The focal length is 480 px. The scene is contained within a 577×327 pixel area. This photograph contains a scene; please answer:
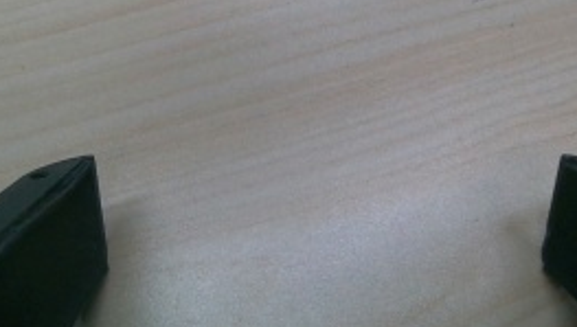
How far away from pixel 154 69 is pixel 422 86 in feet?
0.25

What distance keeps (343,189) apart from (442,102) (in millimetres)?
39

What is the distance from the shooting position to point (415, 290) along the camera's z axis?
0.362 feet

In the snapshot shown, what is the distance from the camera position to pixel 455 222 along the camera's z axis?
0.12 metres

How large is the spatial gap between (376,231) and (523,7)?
0.09 meters

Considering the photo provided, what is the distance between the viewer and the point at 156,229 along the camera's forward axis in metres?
0.11

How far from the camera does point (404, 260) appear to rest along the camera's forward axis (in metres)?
0.11

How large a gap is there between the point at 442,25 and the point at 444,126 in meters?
0.04

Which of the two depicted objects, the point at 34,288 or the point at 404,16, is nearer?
the point at 34,288

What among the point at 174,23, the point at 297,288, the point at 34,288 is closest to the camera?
the point at 34,288

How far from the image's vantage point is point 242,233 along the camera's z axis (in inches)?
4.50

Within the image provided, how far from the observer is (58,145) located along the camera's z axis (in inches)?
4.80

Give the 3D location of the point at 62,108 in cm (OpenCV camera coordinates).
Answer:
(-6.1, -1.5, 12.6)

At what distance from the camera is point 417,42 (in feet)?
0.46

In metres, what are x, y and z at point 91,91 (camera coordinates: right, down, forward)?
(-0.054, -0.020, 0.129)

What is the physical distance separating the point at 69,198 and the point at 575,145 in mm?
124

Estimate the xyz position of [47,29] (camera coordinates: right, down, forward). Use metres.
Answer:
(-0.071, -0.040, 0.137)

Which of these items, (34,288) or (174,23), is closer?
(34,288)

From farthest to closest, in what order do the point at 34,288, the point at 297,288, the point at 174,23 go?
1. the point at 174,23
2. the point at 297,288
3. the point at 34,288

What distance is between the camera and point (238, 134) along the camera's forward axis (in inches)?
4.95

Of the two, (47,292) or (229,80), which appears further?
(229,80)

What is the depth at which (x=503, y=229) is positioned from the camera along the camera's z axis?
4.64 inches
